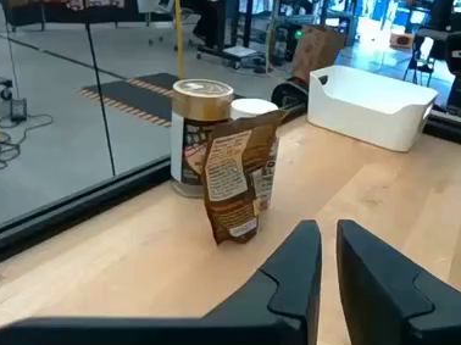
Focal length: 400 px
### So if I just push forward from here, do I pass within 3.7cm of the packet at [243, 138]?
no

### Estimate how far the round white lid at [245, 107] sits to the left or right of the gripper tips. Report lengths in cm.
5.1cm to the left

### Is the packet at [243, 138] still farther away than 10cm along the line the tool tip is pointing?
yes

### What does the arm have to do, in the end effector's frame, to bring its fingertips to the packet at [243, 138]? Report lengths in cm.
4.9cm to the left, 2.9cm down, 22.3cm forward

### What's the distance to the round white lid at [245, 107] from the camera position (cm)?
36.7cm

